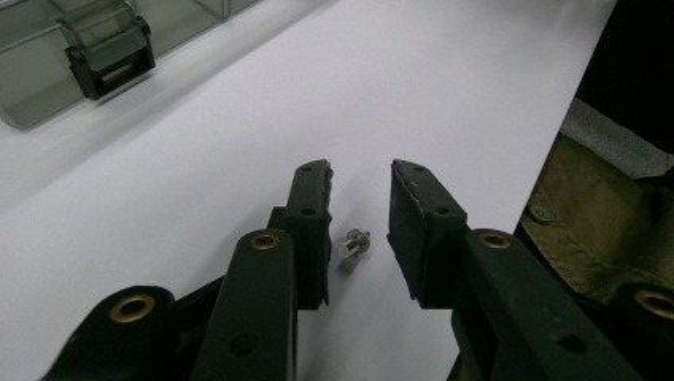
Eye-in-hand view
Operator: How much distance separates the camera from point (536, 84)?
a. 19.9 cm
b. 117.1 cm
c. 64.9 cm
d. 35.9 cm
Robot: a. 19.9 cm
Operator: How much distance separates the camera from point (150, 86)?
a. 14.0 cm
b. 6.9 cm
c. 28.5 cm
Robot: a. 14.0 cm
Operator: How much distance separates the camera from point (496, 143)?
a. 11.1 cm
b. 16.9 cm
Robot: b. 16.9 cm
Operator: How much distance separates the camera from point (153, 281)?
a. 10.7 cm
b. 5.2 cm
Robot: a. 10.7 cm
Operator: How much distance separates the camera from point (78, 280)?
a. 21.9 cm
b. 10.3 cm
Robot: b. 10.3 cm
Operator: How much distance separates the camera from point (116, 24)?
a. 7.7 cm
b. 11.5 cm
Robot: b. 11.5 cm
